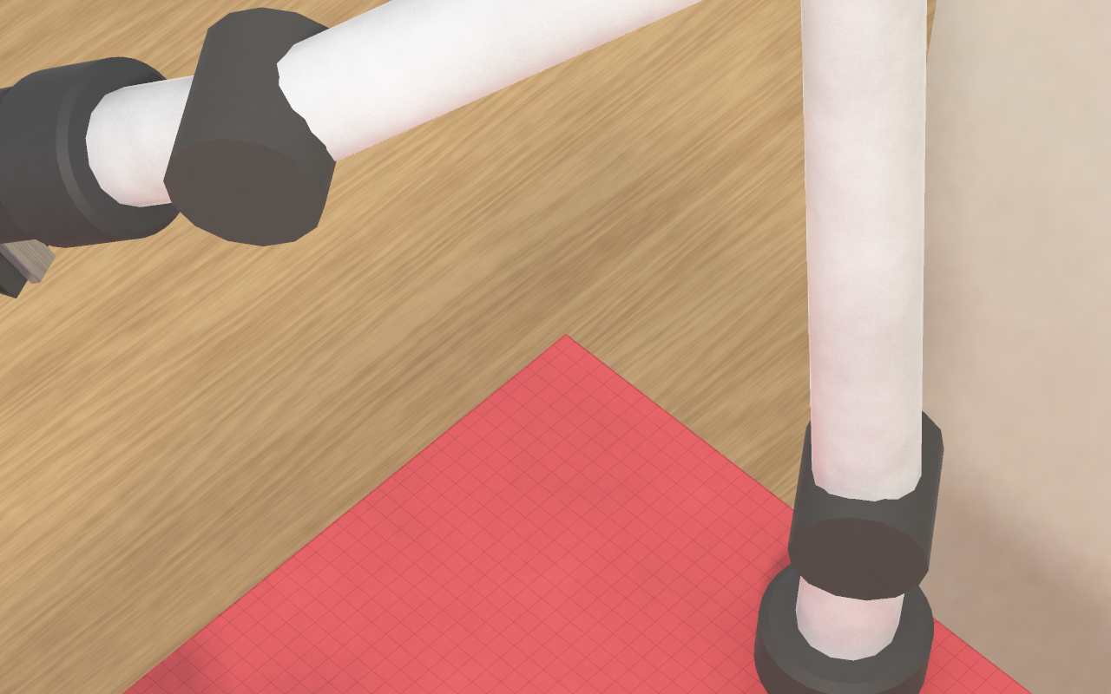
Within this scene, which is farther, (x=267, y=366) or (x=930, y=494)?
(x=267, y=366)

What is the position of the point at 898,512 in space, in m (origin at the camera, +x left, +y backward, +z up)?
(-0.137, -1.587, -0.066)

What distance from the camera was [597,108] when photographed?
288.7cm

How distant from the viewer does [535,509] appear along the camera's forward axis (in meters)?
1.762

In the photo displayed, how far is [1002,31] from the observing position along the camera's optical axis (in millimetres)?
1927

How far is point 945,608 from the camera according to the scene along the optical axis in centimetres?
228.4

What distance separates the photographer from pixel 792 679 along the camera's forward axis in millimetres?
1676

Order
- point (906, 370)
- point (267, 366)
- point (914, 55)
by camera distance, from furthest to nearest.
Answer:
1. point (267, 366)
2. point (906, 370)
3. point (914, 55)

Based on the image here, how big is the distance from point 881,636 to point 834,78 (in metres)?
0.351

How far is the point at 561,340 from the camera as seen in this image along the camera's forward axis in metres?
1.821

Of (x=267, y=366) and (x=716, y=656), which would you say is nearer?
(x=716, y=656)

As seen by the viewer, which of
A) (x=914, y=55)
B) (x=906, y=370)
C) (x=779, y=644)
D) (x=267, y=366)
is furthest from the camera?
(x=267, y=366)

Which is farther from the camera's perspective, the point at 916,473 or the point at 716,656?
the point at 716,656

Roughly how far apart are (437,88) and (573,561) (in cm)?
42.4

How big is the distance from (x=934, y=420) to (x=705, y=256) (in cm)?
64.7

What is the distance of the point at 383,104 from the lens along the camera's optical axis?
53.96 inches

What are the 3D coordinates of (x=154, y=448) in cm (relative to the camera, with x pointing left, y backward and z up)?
(27.1, -268.9, -6.8)

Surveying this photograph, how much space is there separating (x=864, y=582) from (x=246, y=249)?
124.1 centimetres

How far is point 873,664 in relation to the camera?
5.501 ft

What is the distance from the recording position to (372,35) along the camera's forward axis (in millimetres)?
1369

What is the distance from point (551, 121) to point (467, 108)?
6.2cm

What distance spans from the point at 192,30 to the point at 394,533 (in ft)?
4.022

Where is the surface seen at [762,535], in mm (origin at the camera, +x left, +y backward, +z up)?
(-92, -1758, -83)
